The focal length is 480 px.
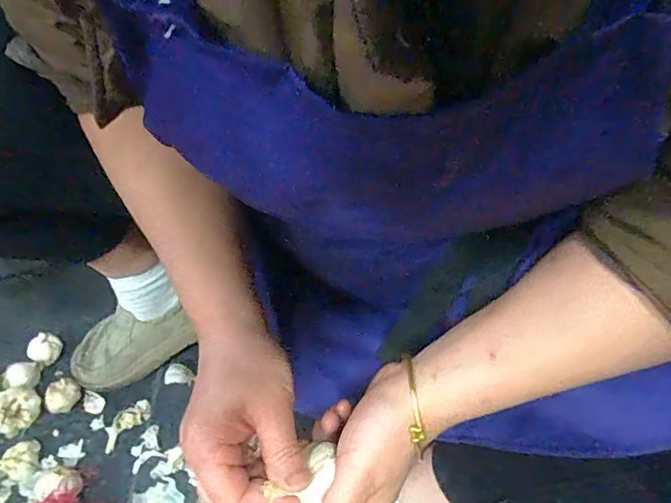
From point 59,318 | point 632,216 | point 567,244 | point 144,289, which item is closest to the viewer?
point 632,216

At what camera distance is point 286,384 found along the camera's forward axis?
0.998 feet

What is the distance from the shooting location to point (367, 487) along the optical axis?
10.94 inches

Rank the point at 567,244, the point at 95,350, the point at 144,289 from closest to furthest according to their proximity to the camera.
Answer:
1. the point at 567,244
2. the point at 144,289
3. the point at 95,350

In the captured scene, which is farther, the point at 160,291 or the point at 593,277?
the point at 160,291

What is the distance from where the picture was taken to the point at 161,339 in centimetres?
64.2

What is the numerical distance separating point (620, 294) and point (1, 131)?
0.526m

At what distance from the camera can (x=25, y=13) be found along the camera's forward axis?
0.850 feet

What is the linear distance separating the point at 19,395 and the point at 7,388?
1.64 inches

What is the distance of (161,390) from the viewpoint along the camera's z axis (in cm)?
65.9

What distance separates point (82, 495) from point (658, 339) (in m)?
0.615

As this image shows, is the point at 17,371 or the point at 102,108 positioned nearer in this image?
the point at 102,108

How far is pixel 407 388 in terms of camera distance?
29.9cm

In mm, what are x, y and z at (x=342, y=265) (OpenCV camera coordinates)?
(6, 12, 421)

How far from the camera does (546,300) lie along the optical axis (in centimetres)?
27.5

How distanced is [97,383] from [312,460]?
1.540 feet

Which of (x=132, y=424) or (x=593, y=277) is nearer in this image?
(x=593, y=277)

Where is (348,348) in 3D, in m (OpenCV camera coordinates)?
(0.013, 0.098, 0.481)

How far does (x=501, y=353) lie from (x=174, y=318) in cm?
47.0

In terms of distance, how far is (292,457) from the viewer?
29.1 cm

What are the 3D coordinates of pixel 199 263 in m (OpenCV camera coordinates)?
(-0.091, 0.008, 0.320)

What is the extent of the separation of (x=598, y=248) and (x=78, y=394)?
65.1 centimetres

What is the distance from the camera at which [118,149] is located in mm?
304
